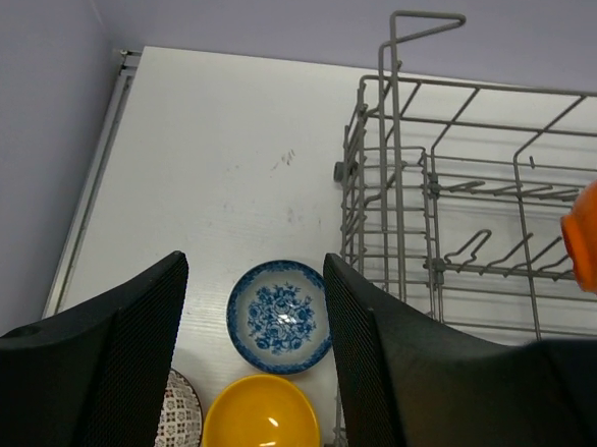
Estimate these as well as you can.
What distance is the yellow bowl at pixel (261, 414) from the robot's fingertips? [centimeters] 32.8 centimeters
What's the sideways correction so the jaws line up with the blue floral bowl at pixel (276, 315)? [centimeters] 1.3 centimeters right
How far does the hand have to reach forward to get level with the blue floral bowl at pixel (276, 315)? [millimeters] 125 millimeters
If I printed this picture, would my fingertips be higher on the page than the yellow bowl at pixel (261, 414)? yes
